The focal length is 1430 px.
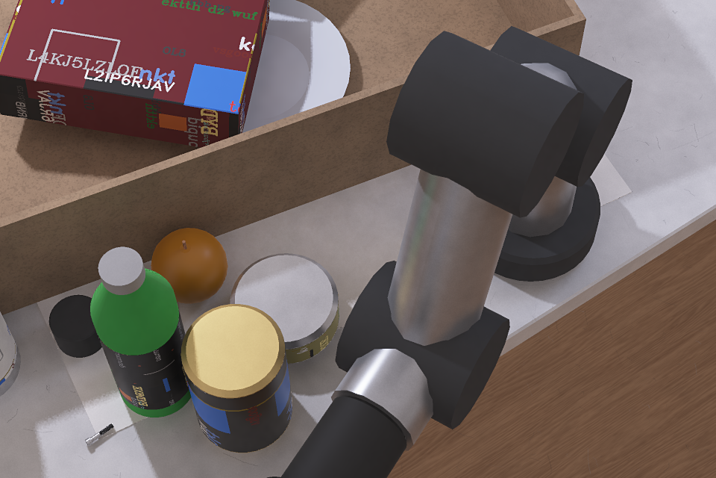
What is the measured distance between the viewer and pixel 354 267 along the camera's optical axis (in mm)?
1168

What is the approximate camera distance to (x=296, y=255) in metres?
1.134

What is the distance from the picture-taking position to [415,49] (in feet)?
4.186

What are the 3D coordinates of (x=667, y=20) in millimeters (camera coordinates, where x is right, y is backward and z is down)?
(281, -1294, -198)

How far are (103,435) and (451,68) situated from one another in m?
0.424

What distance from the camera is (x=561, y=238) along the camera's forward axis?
1.138m

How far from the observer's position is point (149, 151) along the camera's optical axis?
1.224m

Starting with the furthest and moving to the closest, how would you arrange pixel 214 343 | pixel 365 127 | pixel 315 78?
pixel 315 78 → pixel 365 127 → pixel 214 343

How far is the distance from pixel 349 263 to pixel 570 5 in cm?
27.4

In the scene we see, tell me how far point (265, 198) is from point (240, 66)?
11.2 centimetres

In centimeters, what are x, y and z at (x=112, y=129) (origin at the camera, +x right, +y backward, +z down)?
(-20.6, -119.7, -9.2)

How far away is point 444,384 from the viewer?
97.0cm

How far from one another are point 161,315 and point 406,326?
171mm

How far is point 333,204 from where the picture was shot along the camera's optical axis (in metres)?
1.198

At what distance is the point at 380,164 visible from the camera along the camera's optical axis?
1.196m

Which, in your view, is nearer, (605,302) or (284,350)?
(284,350)

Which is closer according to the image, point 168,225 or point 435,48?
point 435,48
